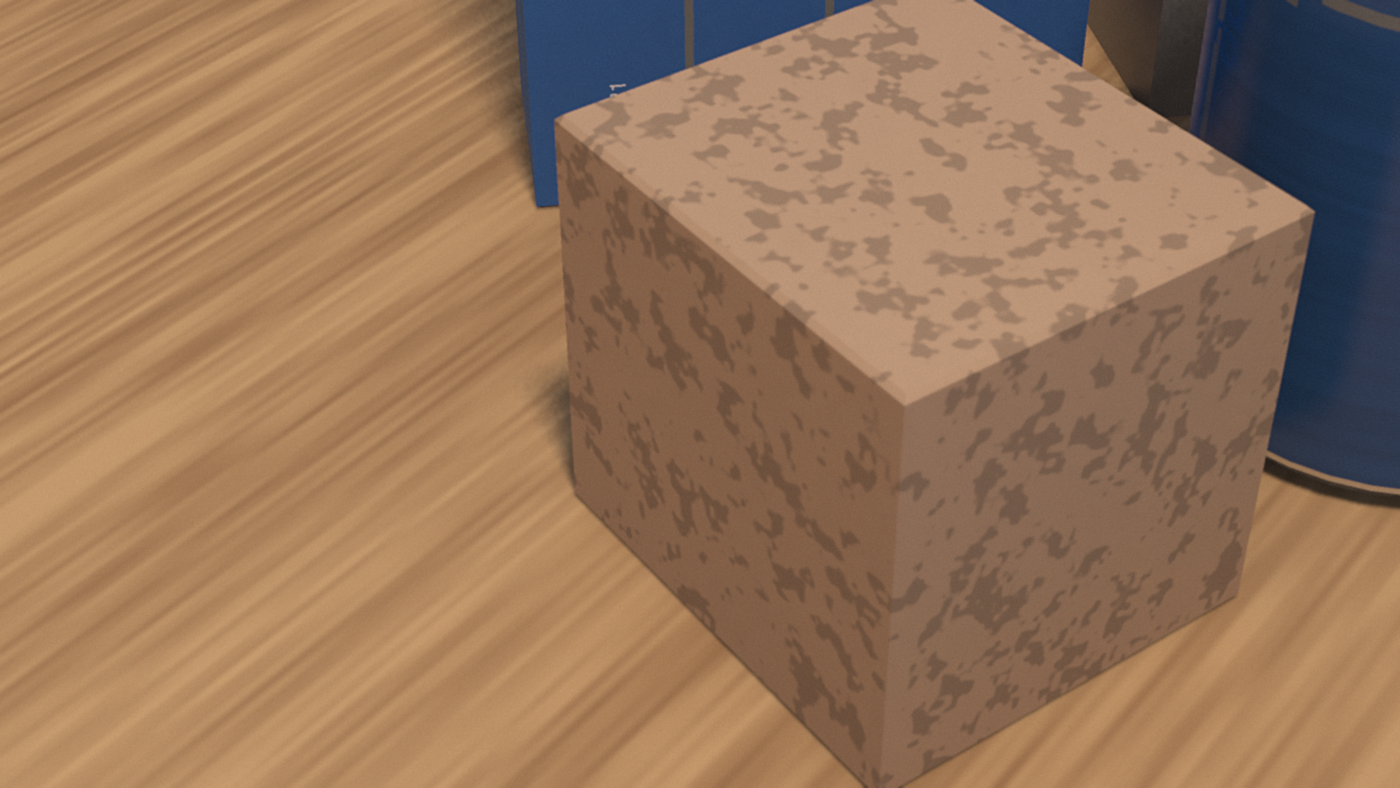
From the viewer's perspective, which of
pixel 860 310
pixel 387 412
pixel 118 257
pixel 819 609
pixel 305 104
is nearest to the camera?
pixel 860 310

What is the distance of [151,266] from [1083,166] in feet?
0.532

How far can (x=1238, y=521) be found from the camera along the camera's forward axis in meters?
0.285

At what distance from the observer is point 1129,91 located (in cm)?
39.5

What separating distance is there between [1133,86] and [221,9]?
0.169 m

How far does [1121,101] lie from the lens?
0.900 ft

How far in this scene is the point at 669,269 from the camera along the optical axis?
26.3 centimetres

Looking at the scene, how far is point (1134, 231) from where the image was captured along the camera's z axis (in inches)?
9.95

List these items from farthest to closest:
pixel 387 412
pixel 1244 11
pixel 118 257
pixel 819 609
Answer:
pixel 118 257 → pixel 387 412 → pixel 1244 11 → pixel 819 609

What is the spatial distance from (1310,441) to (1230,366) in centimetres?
4.8

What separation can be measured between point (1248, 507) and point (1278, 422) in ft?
0.089

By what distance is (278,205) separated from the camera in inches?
14.54

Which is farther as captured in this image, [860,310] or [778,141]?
[778,141]

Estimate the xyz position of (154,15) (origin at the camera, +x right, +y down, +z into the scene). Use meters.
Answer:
(-0.102, -0.071, 0.419)

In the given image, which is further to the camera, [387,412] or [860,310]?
[387,412]

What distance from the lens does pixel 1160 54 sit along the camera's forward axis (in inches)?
14.96

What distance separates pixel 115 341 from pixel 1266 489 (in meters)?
0.172

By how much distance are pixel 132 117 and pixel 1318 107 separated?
0.688 feet

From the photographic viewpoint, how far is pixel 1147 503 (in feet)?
0.884

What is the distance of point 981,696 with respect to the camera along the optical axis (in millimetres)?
270

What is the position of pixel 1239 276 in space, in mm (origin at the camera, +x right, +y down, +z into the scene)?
(62, -13, 255)

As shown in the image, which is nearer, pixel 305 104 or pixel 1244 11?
pixel 1244 11

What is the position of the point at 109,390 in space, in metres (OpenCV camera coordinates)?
(-0.088, -0.001, 0.332)
